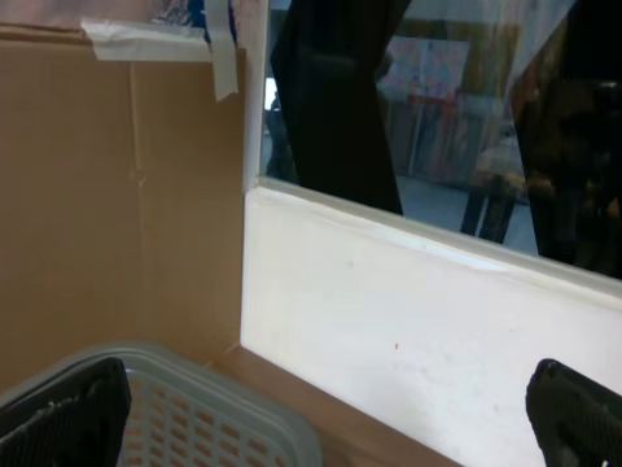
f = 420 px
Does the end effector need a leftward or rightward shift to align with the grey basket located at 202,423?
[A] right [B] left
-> [B]
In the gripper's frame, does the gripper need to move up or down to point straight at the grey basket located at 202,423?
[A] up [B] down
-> [B]
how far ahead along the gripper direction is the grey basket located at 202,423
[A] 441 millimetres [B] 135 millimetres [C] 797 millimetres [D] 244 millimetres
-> [D]
